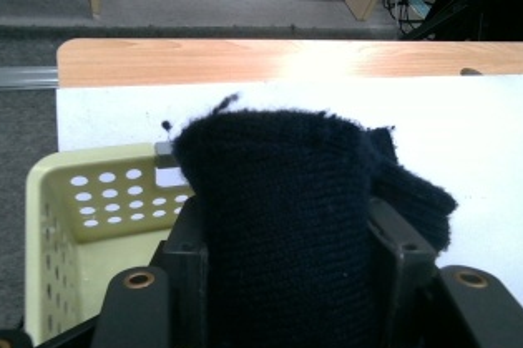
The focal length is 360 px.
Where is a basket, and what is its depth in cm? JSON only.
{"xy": [102, 211], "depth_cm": 23.2}
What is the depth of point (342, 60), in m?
0.469
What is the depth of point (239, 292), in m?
0.078
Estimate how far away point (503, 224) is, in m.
0.357
